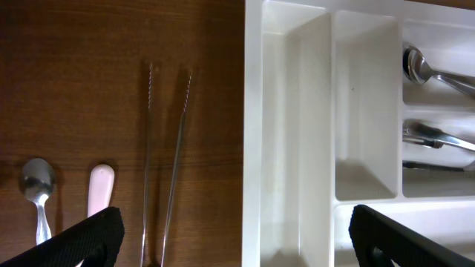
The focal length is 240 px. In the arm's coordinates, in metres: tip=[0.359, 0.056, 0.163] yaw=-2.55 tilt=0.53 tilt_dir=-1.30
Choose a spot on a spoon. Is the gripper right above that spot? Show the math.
Spoon: pixel (38, 179)
Where the gripper would land: (208, 171)
Gap right in the image ≈ -0.164 m
Gap up in the image ≈ -0.006 m
Image right, in the arm's axes = (cos(yaw), sin(yaw)) = (cos(-2.55), sin(-2.55)) = (-0.830, -0.558)
Image up, in the arm's axes = (-sin(yaw), cos(yaw)) = (0.558, -0.830)
Move = gap right * image right + gap up * image up = -0.164 * (-0.830, -0.558) + (-0.006) * (0.558, -0.830) = (0.133, 0.096) m
Goal = tip + move = (0.359, 0.056) + (0.133, 0.096) = (0.492, 0.152) m
Distance to move = sqrt(0.133^2 + 0.096^2) = 0.164 m
Lined up (within 0.02 m)? 0.164 >= 0.02, so no
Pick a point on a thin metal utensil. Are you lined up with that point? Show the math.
Thin metal utensil: pixel (183, 113)
Where the gripper would land: (208, 171)
Gap right in the image ≈ -0.028 m
Gap up in the image ≈ 0.062 m
Image right, in the arm's axes = (cos(yaw), sin(yaw)) = (cos(-2.55), sin(-2.55)) = (-0.830, -0.558)
Image up, in the arm's axes = (-sin(yaw), cos(yaw)) = (0.558, -0.830)
Move = gap right * image right + gap up * image up = -0.028 * (-0.830, -0.558) + 0.062 * (0.558, -0.830) = (0.058, -0.036) m
Goal = tip + move = (0.359, 0.056) + (0.058, -0.036) = (0.417, 0.020) m
Distance to move = sqrt(0.058^2 + (-0.036)^2) = 0.068 m
Lined up (within 0.02 m)? 0.068 >= 0.02, so no
